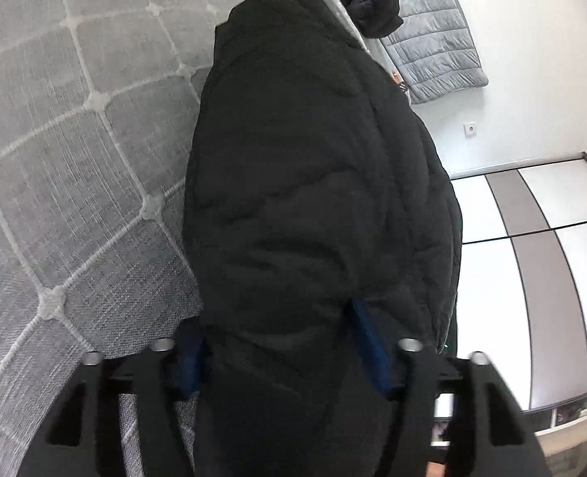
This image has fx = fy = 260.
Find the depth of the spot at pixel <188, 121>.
~13.0 cm.
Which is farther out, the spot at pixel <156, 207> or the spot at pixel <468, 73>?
The spot at pixel <468, 73>.
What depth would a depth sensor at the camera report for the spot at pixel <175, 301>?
~11.2 cm.
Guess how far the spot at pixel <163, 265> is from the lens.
~11.0 cm.
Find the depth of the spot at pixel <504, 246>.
~98.3 cm.
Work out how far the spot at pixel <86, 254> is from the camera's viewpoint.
~8.2 cm.
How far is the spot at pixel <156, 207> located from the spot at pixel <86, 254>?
~4.2 cm.
